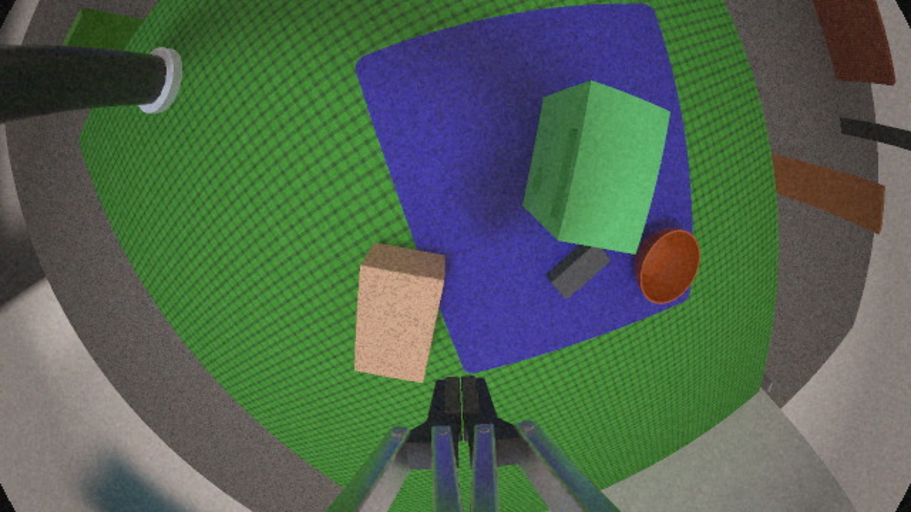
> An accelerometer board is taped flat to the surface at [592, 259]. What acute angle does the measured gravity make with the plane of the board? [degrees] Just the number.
89
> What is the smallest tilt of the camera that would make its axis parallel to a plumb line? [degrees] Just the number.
21
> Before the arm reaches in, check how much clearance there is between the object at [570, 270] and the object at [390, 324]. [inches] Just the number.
5
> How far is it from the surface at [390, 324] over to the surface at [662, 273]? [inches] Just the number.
13
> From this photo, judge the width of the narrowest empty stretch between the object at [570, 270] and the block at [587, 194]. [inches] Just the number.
1
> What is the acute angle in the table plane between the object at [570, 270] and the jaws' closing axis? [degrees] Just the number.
42
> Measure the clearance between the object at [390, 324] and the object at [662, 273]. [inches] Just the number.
9
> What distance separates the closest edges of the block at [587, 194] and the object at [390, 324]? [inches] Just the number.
4
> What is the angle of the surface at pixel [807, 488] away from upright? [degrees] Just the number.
0
